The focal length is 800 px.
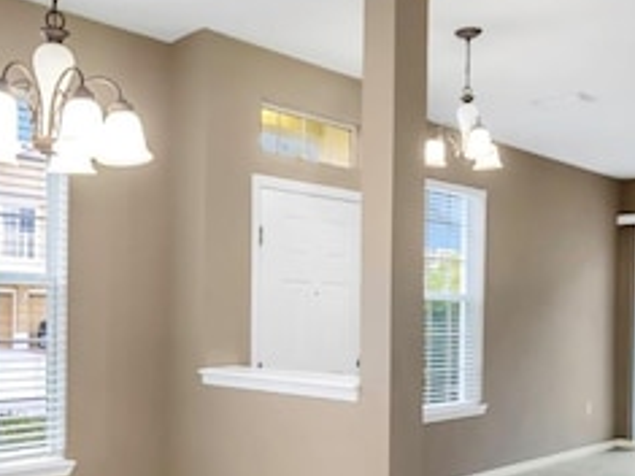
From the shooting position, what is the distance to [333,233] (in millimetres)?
4689

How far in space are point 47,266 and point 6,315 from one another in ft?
0.97

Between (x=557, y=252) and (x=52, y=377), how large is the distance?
481 centimetres

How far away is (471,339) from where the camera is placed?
20.2 feet

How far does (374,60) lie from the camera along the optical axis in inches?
129

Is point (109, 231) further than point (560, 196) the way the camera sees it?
No

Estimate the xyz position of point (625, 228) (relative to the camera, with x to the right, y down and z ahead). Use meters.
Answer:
(2.99, -0.06, 8.04)

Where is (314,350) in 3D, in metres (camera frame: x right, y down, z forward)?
(-0.02, 0.65, 4.54)

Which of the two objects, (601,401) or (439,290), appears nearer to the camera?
(439,290)

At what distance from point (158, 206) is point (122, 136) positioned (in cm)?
193

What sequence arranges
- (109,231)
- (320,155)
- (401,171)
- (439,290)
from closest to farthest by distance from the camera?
(401,171), (109,231), (320,155), (439,290)

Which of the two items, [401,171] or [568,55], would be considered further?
[568,55]

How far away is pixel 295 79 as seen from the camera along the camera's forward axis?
4.53 meters

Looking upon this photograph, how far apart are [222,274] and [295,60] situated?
4.26 ft

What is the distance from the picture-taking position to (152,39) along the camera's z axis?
4186 mm

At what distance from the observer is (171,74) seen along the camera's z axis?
13.9 ft

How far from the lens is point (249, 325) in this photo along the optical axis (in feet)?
13.7

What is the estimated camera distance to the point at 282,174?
4425 millimetres

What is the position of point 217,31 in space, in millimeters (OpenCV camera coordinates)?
(-509, -1011, 4099)

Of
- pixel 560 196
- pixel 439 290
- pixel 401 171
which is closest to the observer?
pixel 401 171

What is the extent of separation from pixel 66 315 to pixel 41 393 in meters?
0.38

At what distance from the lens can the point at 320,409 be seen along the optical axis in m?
3.34

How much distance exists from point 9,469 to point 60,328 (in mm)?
677
